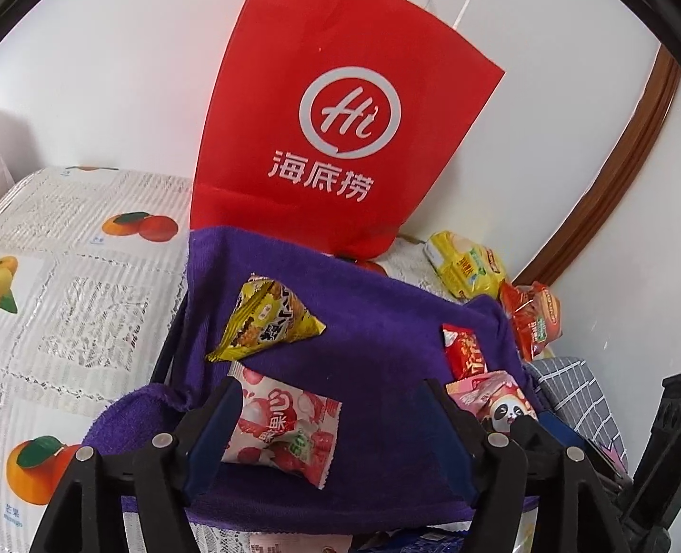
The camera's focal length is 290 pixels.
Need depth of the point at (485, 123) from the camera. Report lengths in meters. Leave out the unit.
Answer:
0.347
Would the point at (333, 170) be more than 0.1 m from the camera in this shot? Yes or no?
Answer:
yes
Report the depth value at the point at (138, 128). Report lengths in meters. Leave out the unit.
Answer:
0.262
